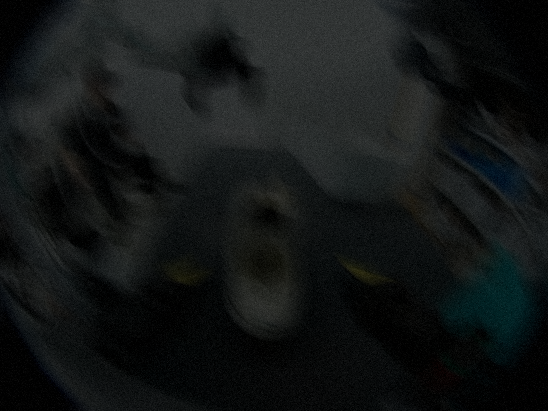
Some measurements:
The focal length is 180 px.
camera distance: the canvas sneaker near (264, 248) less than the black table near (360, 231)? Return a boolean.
true
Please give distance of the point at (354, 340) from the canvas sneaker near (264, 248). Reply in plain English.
From the point at (354, 340) to the canvas sneaker near (264, 248) it is 17.8 cm.
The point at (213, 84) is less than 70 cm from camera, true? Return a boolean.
false
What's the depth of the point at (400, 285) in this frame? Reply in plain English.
From where the picture was taken, the point at (400, 285) is about 6.2 cm away.
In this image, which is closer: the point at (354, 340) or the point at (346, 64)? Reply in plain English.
Of the point at (346, 64) and the point at (354, 340), the one nearer the lens is the point at (354, 340).
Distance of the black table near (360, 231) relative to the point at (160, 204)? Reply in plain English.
The Euclidean distance from the point at (160, 204) to the black table near (360, 231) measures 154.9 cm.
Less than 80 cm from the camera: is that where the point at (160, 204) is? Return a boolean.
false
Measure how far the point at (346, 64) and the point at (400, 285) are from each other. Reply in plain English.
The direct distance between the point at (346, 64) and the point at (400, 285) works out to 179.8 cm.
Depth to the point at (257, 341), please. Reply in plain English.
The depth of the point at (257, 341) is 16.3 cm.
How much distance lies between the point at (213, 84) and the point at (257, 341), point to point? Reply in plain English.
From the point at (213, 84) to the point at (257, 341) it is 166.7 cm.
